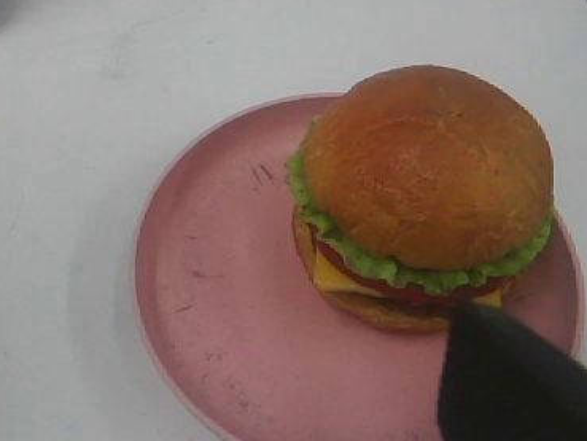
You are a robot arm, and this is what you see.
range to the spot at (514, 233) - 34.0 centimetres.
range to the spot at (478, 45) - 51.6 centimetres.
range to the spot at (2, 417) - 35.6 centimetres.
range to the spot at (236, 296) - 39.1 centimetres.
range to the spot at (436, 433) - 35.9 centimetres.
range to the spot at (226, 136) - 42.6 centimetres.
